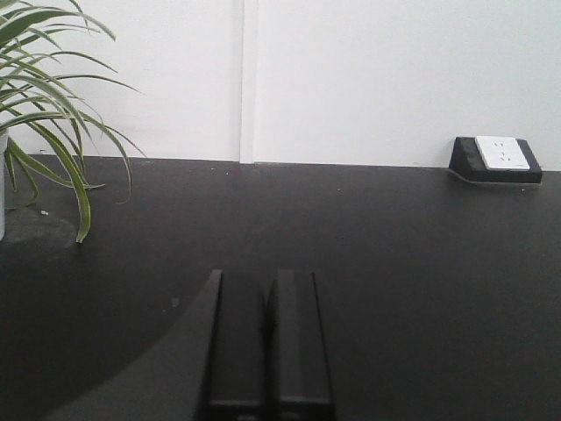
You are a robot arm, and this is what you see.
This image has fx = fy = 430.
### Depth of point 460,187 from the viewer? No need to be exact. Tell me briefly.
About 31 inches.

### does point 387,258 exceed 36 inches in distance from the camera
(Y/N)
N

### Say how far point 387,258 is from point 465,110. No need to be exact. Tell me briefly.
~20 inches

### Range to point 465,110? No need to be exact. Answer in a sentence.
I'd say 35 inches.

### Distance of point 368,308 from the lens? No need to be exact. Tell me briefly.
17 inches, roughly.

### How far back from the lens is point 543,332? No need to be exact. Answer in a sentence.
The depth is 16 inches.

